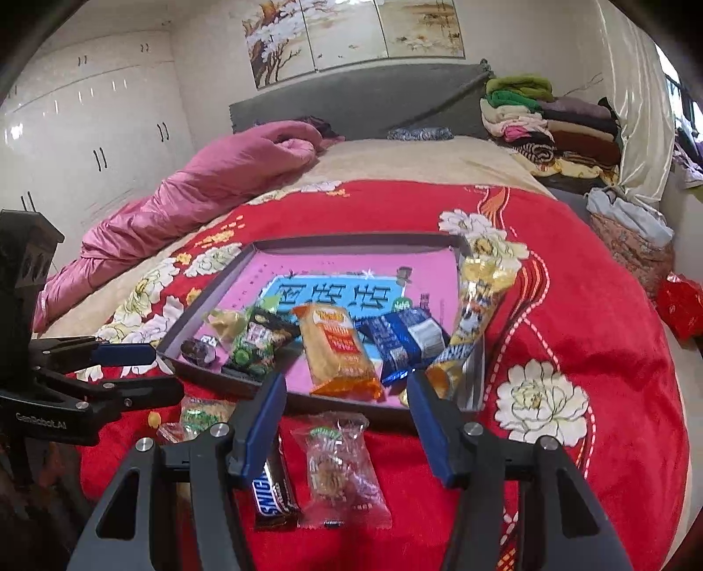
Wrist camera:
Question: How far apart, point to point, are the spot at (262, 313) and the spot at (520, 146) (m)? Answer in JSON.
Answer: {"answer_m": 1.593}

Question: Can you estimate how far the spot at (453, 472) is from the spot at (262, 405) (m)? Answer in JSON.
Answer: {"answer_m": 0.069}

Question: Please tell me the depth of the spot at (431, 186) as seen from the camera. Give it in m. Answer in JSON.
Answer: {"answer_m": 0.545}

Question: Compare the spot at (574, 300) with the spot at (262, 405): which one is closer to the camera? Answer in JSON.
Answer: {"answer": "spot at (262, 405)"}

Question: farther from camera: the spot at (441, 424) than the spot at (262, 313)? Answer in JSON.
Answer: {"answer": false}

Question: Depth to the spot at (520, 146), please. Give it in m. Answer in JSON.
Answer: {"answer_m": 1.068}

